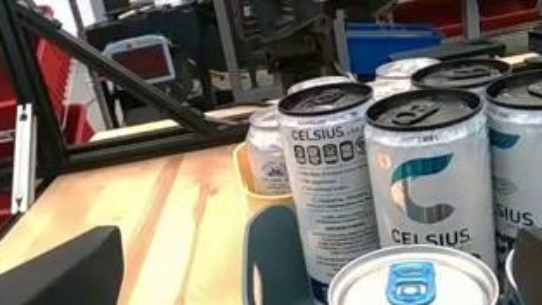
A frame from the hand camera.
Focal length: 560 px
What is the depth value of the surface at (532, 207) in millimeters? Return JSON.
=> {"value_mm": 257}
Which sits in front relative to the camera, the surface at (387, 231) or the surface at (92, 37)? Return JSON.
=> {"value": "surface at (387, 231)"}
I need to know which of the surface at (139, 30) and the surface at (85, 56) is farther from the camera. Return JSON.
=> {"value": "surface at (139, 30)"}
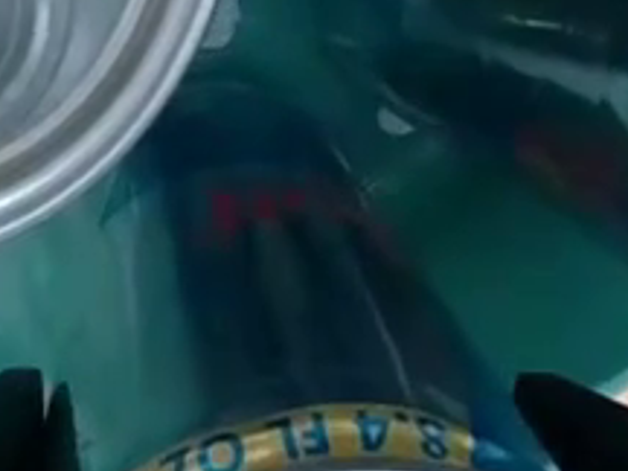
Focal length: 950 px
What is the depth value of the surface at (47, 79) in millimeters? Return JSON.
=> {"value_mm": 64}
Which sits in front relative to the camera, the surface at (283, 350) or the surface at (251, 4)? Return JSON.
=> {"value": "surface at (283, 350)"}
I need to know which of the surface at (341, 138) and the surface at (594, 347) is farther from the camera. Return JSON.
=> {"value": "surface at (341, 138)"}
